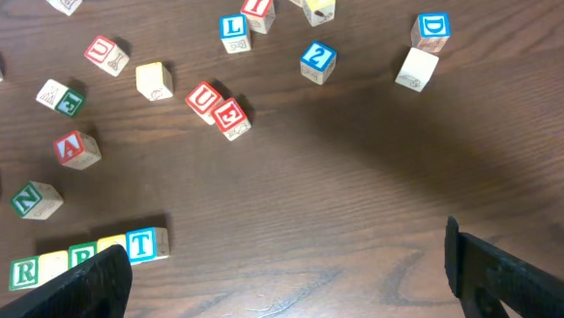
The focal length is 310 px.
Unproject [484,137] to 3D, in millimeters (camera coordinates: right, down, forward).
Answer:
(215, -23, 330)

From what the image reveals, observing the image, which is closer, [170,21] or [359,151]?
[359,151]

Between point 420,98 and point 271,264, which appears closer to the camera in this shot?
point 271,264

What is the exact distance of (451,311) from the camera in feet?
0.961

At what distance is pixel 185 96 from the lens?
37.5 cm

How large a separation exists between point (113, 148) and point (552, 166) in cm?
47.6

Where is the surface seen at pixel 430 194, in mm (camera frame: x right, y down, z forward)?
(152, 36, 321)

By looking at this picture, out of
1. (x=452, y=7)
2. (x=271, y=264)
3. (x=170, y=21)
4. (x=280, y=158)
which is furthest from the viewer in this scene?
(x=170, y=21)

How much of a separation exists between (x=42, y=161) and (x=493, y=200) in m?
0.504

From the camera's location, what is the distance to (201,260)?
326 mm

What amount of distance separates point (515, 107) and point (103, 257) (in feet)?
1.312

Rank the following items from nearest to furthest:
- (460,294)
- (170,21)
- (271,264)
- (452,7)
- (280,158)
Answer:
(460,294), (271,264), (280,158), (452,7), (170,21)

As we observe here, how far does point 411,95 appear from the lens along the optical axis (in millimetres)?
349

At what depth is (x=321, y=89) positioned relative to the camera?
0.361 m

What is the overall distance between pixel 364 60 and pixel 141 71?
10.06 inches

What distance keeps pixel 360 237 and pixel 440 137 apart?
0.138 metres

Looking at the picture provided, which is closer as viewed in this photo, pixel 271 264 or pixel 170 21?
pixel 271 264

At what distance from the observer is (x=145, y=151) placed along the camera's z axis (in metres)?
0.362

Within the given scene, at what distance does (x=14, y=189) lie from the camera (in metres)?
0.366

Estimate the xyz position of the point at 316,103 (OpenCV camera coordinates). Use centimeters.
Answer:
(4.0, -6.3, 35.7)

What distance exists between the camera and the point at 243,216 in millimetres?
333

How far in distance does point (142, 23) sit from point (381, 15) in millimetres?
305

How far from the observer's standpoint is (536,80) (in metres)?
0.340
